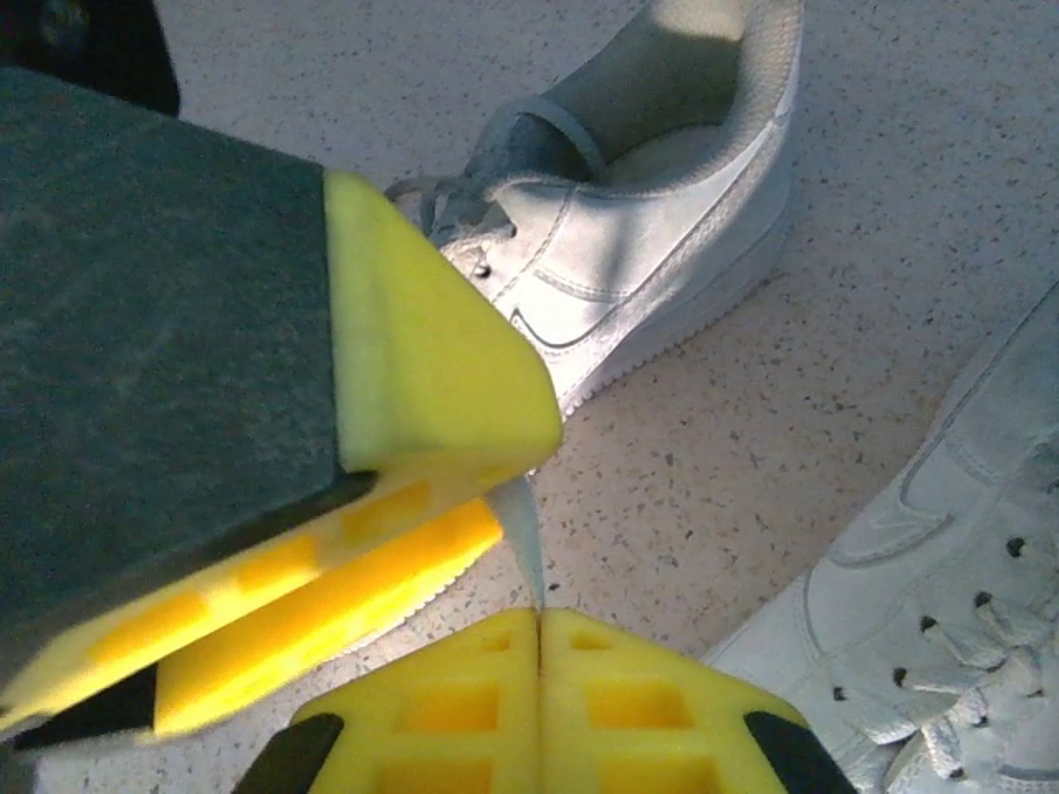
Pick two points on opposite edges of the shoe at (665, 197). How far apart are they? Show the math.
Physical span ≈ 10.7 cm
Edges: (576, 71), (739, 302)
Span in pixels = √((739 - 576)² + (302 - 71)²) = 283 px
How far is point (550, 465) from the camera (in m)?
0.260
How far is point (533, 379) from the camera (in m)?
0.080
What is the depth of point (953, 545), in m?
0.145
